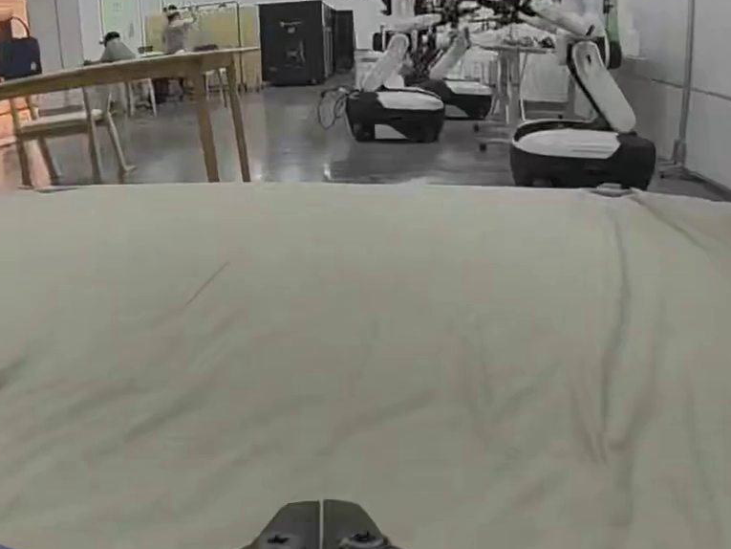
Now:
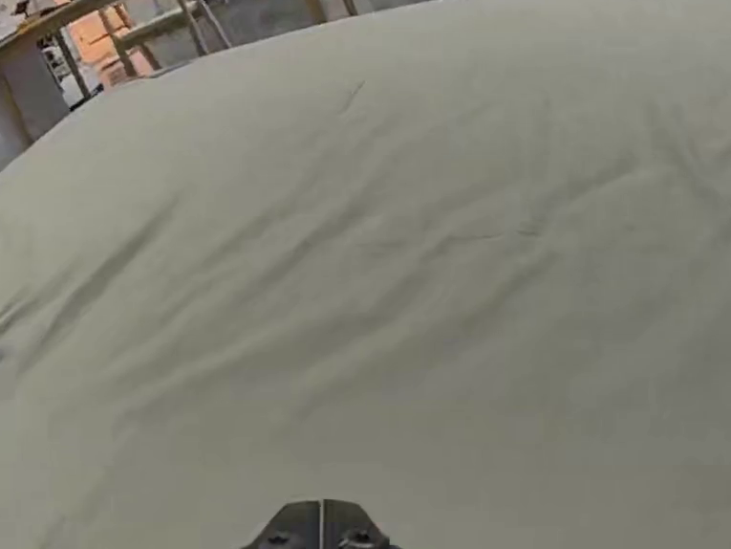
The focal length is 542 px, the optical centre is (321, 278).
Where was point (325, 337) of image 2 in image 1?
[140, 519]
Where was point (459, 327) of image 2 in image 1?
[248, 531]
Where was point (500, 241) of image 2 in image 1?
[298, 459]
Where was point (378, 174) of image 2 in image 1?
[213, 371]
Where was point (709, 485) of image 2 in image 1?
out of view
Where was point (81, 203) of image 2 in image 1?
out of view
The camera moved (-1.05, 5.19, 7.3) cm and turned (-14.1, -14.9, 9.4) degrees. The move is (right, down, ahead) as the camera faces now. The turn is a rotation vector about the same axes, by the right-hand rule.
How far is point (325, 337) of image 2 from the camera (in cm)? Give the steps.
In image 1: (140, 519)
Lens distortion: too large to triangulate
Estimated depth: about 30.8 cm
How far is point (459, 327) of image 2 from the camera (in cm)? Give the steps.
In image 1: (248, 531)
Lens distortion: too large to triangulate
Estimated depth: about 28.1 cm
